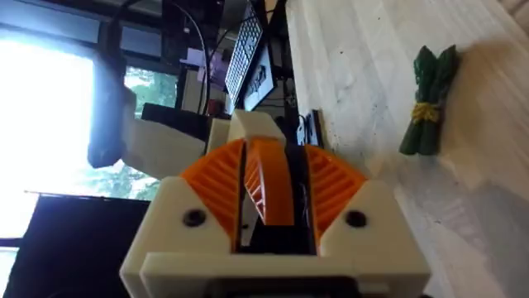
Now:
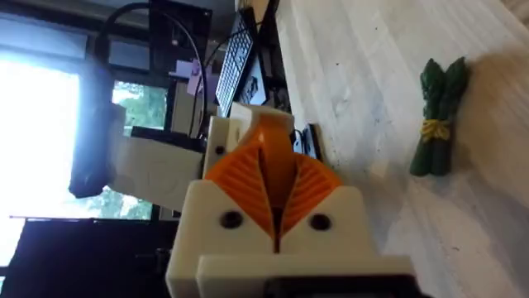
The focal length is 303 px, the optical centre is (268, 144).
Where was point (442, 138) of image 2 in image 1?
[431, 120]
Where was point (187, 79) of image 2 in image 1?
[197, 67]
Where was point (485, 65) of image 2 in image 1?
[474, 53]
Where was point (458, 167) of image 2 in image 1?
[444, 147]
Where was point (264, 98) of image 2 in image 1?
[272, 86]
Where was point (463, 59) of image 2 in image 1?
[454, 46]
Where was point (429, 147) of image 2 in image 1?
[418, 129]
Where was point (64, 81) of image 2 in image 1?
[78, 65]
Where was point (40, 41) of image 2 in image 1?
[54, 25]
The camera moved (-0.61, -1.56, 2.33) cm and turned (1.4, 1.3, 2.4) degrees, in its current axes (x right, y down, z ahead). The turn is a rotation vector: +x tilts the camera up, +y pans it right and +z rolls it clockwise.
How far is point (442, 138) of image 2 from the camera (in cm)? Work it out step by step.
Match in image 1: (431, 120)
Lens distortion: small
With the camera's turn undone = (431, 120) rotated by (-1.4, -1.3, -2.4) degrees = (421, 121)
Parallax in x = 421 - 442 = -21 px
Pixels from centre = 421 - 268 = 153 px
Depth = (focal length * move right - pixels from centre * move ahead) / parallax = (303 * (-0.61) - 153 * 2.33) / (-21) = (-184.83 - 356.49) / (-21) = -541.32 / (-21) = 25.8 cm
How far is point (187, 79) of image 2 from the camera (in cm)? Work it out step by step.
Match in image 1: (197, 67)
Lens distortion: small
With the camera's turn undone = (197, 67) rotated by (-1.4, -1.3, -2.4) degrees = (187, 78)
Parallax in y = 78 - 79 = -1 px, too small to triangulate
Estimated depth ~ 245.8 cm
